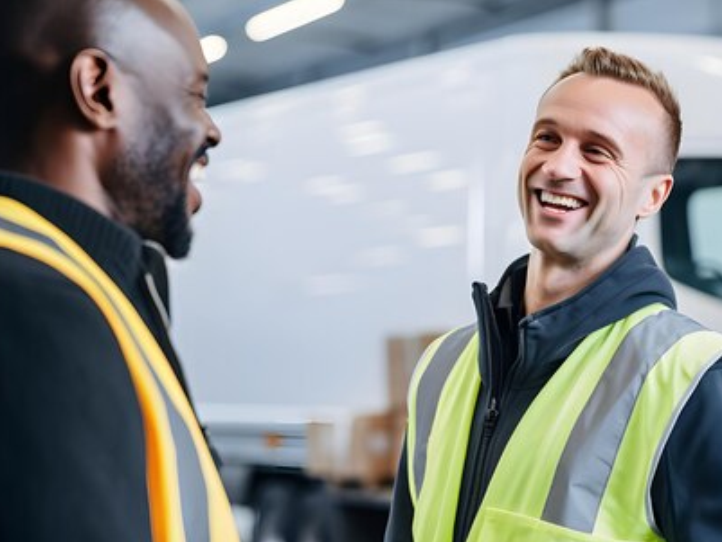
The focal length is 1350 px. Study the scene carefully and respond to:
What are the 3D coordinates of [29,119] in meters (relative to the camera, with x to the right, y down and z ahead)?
(-0.29, -0.13, 1.18)

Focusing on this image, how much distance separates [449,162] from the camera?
6.25 metres

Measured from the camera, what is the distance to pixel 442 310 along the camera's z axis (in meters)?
6.35

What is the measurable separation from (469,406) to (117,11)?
91 centimetres

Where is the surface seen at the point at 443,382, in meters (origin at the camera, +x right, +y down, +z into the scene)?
(0.13, 0.17, 2.04)

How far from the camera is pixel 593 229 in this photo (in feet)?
6.01

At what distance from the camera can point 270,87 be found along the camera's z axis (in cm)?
1816

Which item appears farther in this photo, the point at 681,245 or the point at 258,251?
the point at 258,251

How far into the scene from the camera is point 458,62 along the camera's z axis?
249 inches

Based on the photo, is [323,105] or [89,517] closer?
[89,517]

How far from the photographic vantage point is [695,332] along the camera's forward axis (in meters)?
1.72

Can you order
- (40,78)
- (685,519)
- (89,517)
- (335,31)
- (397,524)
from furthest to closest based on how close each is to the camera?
(335,31) → (397,524) → (685,519) → (40,78) → (89,517)

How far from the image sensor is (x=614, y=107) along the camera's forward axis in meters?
1.82

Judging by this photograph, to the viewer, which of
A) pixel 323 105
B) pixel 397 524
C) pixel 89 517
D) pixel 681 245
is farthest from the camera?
pixel 323 105

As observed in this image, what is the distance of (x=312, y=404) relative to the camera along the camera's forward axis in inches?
281

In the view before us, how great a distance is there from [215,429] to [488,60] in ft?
10.0

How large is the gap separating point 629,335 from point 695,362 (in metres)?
0.13

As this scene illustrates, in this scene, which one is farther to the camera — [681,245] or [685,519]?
[681,245]

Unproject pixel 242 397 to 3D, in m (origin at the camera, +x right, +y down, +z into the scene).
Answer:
(-0.68, 0.72, 7.72)

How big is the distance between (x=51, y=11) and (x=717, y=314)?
507 cm

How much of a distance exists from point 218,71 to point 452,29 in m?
3.92

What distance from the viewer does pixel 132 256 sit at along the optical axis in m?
1.19

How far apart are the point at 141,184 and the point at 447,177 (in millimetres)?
5081
